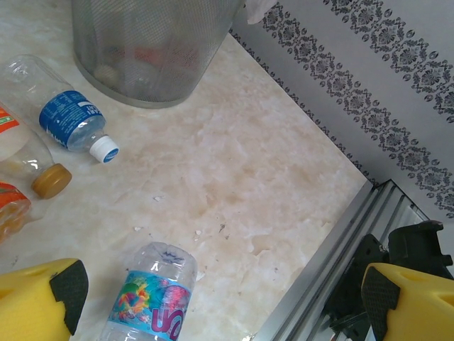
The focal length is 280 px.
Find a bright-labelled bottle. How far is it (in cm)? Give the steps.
Pixel: (150, 307)
Opposite edges: (122, 287), (185, 314)
Size in pixels = sqrt((185 - 122)^2 + (314 - 287)^2) = 69 px
True size: about 6.6 cm
Depth = focal length * true size / size in pixels = 280 * 6.6 / 69 = 26.8 cm
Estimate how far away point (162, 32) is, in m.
0.345
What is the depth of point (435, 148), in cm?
58.2
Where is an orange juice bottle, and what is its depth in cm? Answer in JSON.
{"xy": [15, 204], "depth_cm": 26.0}
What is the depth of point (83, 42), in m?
0.392
